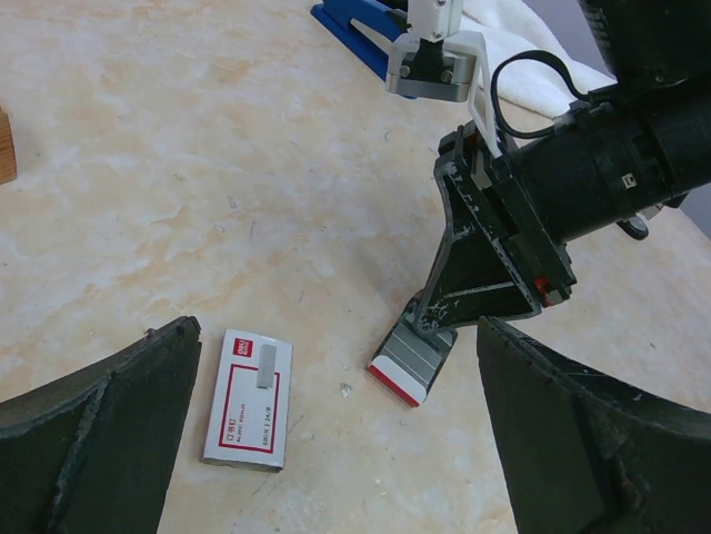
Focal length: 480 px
**Question:** Please tell me how long the white-and-red box is. (in cm)
**Answer:** That's around 6.8cm.

**Question:** Do you know how wide the white-and-red box is? (in cm)
**Answer:** Around 3.7cm across.

**Question:** Depth of the white-and-red box from the viewer? (in cm)
**Answer:** Roughly 22.8cm.

